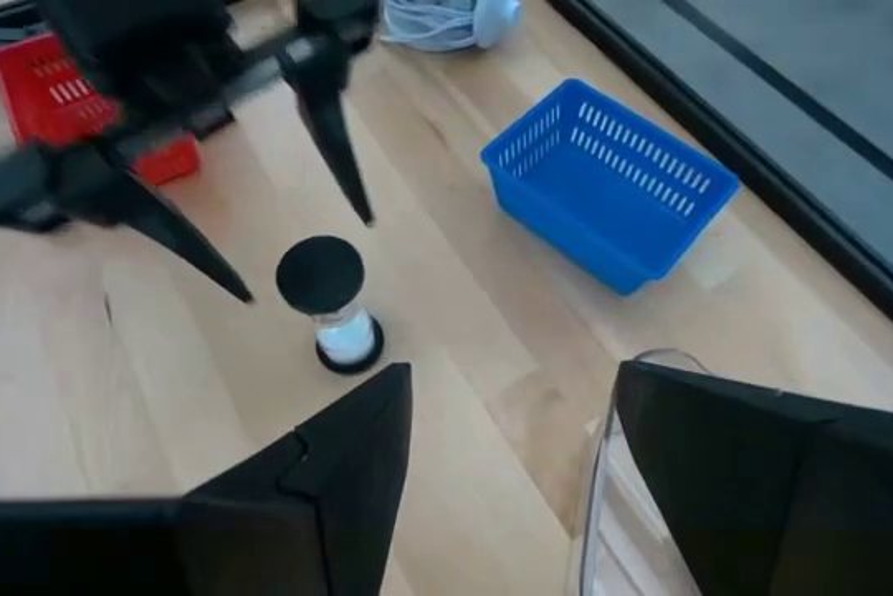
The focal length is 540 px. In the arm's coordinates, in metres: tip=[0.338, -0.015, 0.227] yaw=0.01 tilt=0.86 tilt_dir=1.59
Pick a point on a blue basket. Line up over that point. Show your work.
Blue basket: pixel (617, 192)
Going straight down, the gripper lands at: (492, 522)
Gap right in the image ~ 0.104 m
Gap up in the image ~ 0.249 m
Image right, in the arm's axes = (cos(yaw), sin(yaw)) = (cos(0.01), sin(0.01)) = (1.000, 0.010)
Image up, in the arm's axes = (-sin(yaw), cos(yaw)) = (-0.010, 1.000)
Move = gap right * image right + gap up * image up = 0.104 * (1.000, 0.010) + 0.249 * (-0.010, 1.000) = (0.102, 0.250) m
Goal = tip + move = (0.338, -0.015) + (0.102, 0.250) = (0.440, 0.235) m
Distance to move = sqrt(0.102**2 + 0.250**2) = 0.270 m
Lined up before the move (within 0.02 m)? 0.270 >= 0.02, so no
